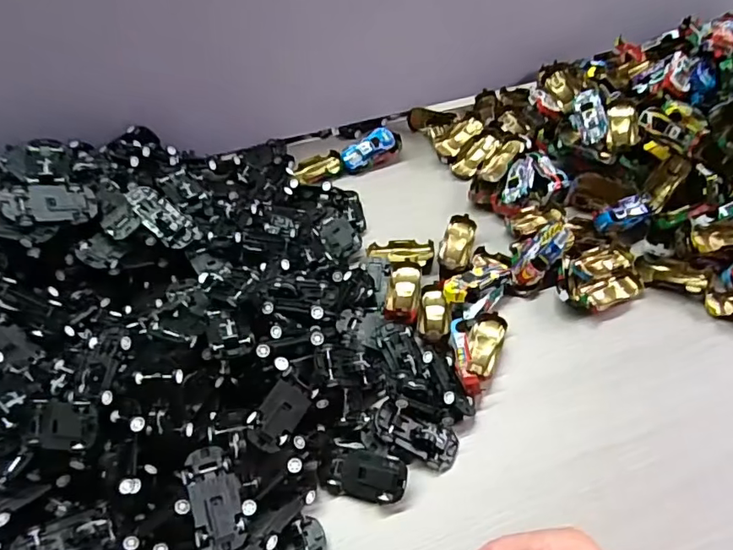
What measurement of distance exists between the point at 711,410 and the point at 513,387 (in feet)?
0.51

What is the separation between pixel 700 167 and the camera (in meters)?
0.50

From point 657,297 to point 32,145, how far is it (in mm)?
549

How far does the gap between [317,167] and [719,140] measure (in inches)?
15.63

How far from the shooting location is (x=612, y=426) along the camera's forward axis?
15.76 inches

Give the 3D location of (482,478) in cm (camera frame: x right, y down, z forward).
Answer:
(8.5, 14.7, 37.9)

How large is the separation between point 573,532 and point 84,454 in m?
0.30

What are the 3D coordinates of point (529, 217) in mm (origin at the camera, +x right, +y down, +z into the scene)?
(168, -59, 542)

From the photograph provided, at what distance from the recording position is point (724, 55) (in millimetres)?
490

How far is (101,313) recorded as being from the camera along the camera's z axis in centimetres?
46.8

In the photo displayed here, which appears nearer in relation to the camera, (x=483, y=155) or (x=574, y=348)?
(x=574, y=348)

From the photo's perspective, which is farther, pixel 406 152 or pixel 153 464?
pixel 406 152

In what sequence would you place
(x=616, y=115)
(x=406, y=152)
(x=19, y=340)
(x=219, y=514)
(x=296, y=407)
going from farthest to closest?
1. (x=406, y=152)
2. (x=616, y=115)
3. (x=19, y=340)
4. (x=296, y=407)
5. (x=219, y=514)

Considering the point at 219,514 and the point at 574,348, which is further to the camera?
the point at 574,348

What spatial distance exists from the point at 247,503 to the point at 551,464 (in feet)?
0.71

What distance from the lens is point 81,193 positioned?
0.46 meters

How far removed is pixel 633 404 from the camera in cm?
40.8

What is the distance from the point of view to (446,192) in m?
0.56

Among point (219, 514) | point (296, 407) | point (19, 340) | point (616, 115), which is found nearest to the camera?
point (219, 514)

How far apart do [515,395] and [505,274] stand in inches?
4.11

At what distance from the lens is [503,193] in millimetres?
537

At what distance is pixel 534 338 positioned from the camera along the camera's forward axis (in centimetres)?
44.5

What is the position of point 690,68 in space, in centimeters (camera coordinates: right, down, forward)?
(31.6, -20.1, 51.0)
